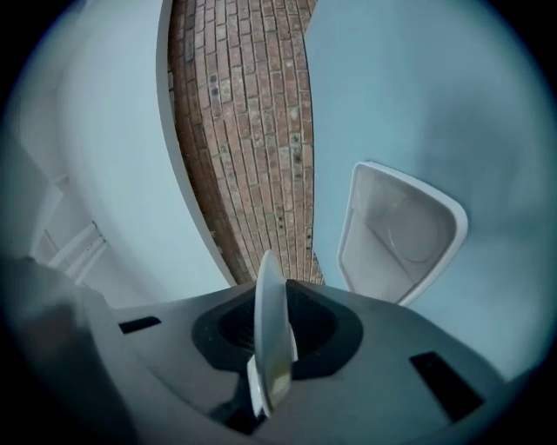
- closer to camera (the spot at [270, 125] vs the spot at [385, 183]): the spot at [385, 183]
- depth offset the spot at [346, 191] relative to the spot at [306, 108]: -15.7 cm
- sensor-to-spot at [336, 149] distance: 38.0 cm
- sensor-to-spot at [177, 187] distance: 54.8 cm
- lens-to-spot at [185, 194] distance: 59.6 cm
